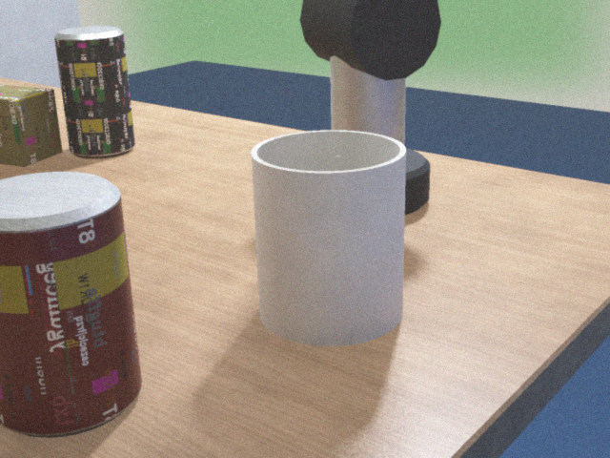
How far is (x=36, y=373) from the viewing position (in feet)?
1.215

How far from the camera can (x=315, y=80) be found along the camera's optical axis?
19.534ft

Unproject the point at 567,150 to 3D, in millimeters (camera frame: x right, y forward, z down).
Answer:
(1318, 4140, -395)

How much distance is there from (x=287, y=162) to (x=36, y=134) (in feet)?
1.325

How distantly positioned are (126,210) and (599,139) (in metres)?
4.021

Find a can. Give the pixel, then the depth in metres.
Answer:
(64, 305), 0.362 metres

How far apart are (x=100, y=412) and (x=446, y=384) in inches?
6.78

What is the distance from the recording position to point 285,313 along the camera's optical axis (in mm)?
464

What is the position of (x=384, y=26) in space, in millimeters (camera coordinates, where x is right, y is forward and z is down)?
(57, 595, -146)

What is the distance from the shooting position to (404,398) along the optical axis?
1.348 ft

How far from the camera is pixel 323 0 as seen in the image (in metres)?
0.622

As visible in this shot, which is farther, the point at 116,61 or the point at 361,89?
the point at 116,61

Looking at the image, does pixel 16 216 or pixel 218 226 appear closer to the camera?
pixel 16 216

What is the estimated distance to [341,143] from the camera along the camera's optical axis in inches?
19.86

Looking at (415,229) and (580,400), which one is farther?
(580,400)

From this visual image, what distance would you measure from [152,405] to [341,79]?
31.7 centimetres

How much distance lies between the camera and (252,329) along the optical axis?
0.482 meters

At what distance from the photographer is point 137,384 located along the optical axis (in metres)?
0.411
